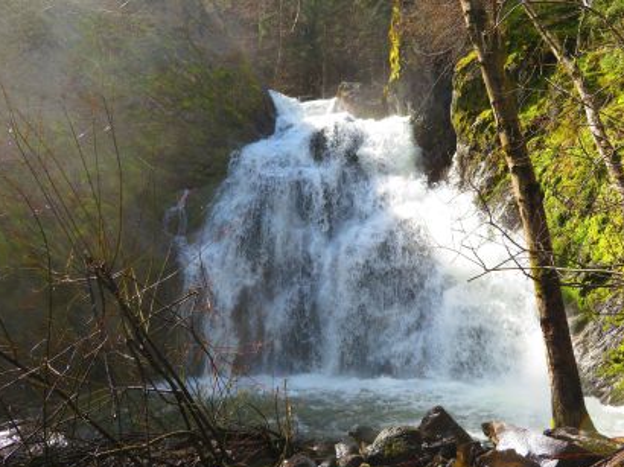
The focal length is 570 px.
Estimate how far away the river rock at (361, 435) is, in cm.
637.5
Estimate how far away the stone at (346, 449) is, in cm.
559.0
